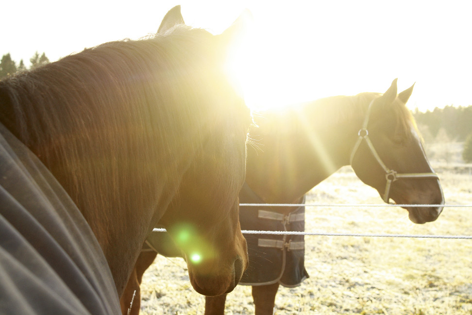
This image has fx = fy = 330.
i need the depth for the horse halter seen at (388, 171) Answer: Approx. 1.921 meters.
